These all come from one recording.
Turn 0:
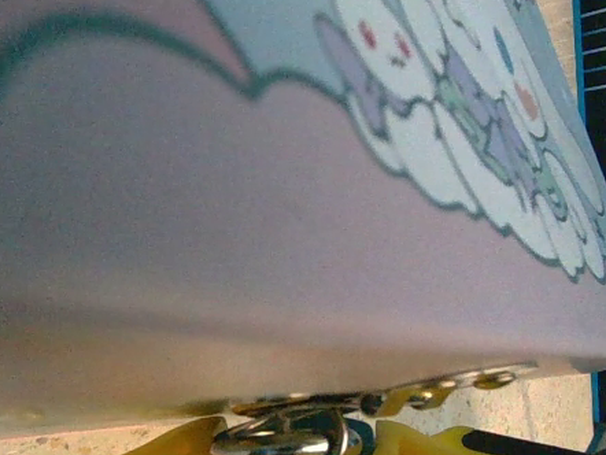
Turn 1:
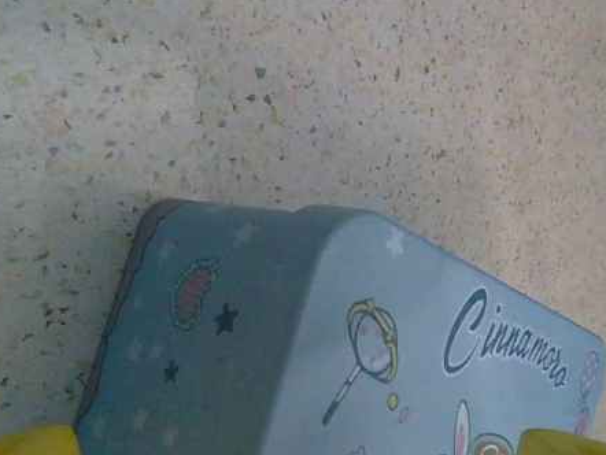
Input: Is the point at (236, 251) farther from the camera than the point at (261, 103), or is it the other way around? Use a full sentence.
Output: Out of the point at (236, 251) and the point at (261, 103), the one further from the camera is the point at (261, 103).
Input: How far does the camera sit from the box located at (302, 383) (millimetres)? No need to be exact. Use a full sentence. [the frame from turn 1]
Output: The camera sees the box located at (302, 383) at a depth of 96 millimetres.
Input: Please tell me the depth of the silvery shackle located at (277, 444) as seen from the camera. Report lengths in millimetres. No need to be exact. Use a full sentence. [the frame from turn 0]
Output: Seen from the camera, the silvery shackle located at (277, 444) lies at a depth of 73 millimetres.
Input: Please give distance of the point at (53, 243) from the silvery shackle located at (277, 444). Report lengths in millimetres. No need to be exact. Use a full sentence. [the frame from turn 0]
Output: The point at (53, 243) and the silvery shackle located at (277, 444) sit about 52 millimetres from each other.
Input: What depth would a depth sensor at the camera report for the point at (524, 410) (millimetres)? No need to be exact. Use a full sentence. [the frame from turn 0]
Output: The point at (524, 410) has a depth from the camera of 377 millimetres.
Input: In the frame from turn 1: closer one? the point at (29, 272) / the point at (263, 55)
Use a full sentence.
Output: Of the point at (29, 272) and the point at (263, 55), nearest the camera position is the point at (29, 272).
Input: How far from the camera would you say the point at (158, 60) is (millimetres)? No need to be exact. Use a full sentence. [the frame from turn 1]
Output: The depth of the point at (158, 60) is 152 millimetres.
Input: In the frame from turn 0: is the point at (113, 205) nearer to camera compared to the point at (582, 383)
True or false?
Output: True
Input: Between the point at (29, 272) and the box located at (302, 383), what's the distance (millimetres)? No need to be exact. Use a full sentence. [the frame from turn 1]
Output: The box located at (302, 383) lies at a distance from the point at (29, 272) of about 81 millimetres.
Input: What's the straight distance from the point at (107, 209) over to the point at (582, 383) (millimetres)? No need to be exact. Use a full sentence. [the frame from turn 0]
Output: The distance of the point at (107, 209) from the point at (582, 383) is about 565 millimetres.
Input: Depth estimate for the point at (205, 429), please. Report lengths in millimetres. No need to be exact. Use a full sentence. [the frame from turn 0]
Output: Measured from the camera, the point at (205, 429) is 82 millimetres away.
